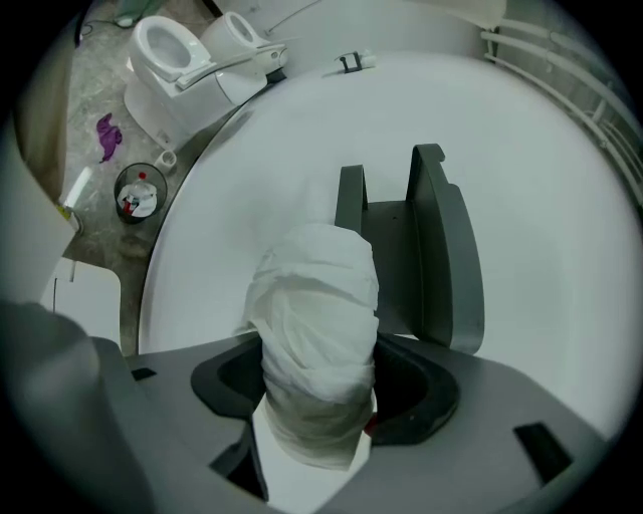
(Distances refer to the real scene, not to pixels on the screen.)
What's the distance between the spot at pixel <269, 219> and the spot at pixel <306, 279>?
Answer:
7.7 in.
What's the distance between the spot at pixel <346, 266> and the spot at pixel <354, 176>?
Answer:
4.3 in.
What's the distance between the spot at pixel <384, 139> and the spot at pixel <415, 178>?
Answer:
5.5 in.
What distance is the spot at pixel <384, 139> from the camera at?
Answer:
8.4 in.
